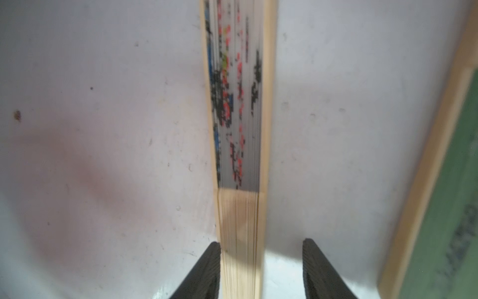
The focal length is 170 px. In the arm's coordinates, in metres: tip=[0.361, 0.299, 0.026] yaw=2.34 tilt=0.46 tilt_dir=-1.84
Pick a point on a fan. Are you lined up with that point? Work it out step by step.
Fan: pixel (240, 219)
Spot straight below the gripper: (246, 241)
Offset right in the picture: about -0.003 m
Offset up in the picture: about 0.013 m
Picture right, in the arm's axes = (cos(yaw), sin(yaw)) = (cos(2.34), sin(2.34)) = (-0.696, 0.718)
Picture up, in the arm's axes = (-sin(yaw), cos(yaw)) = (-0.718, -0.696)
Move = offset right * picture right + offset up * picture up = -0.003 * (-0.696, 0.718) + 0.013 * (-0.718, -0.696) = (-0.007, -0.011) m
Goal = tip + move = (0.361, 0.299) + (-0.007, -0.011) = (0.354, 0.288) m
Distance to move = sqrt((-0.007)^2 + (-0.011)^2) = 0.013 m
Lined up (within 0.02 m)? 0.013 < 0.02, so yes
